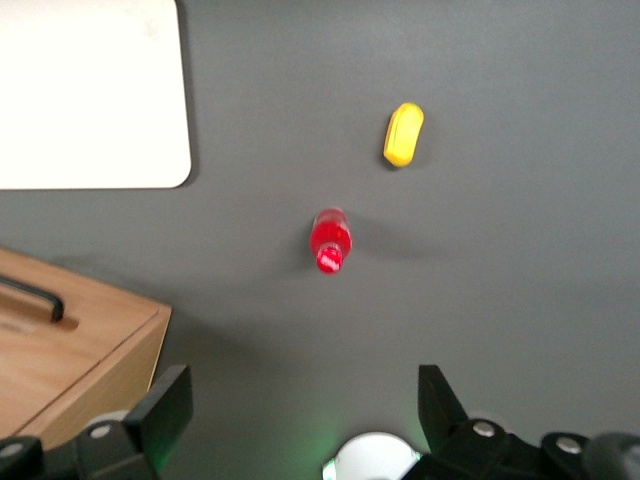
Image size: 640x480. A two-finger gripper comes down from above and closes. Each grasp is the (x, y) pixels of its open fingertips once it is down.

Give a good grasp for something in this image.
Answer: [[296, 258], [358, 237]]

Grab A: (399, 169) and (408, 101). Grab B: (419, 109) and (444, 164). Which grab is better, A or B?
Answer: A

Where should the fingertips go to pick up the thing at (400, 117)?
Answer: [[380, 130], [420, 140]]

